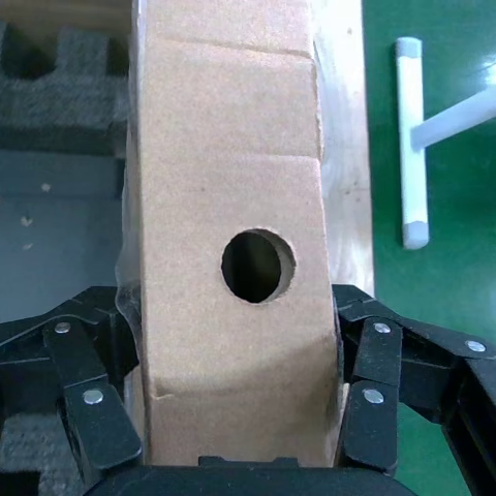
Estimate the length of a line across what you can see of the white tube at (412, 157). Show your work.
Actual span ≈ 55.0 cm
Opposite edges: (408, 37), (416, 248)
Span in pixels = √((416 - 408)² + (248 - 37)²) = 211 px
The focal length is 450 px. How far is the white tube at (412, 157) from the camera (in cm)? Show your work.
Distance from the camera = focal length · actual span / span in pixels = 450 · 55.0 / 211 = 117.3 cm
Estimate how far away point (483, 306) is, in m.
1.231
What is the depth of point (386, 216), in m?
1.183
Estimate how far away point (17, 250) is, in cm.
42.3
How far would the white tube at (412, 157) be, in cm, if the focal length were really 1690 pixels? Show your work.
Distance from the camera = focal length · actual span / span in pixels = 1690 · 55.0 / 211 = 440.5 cm
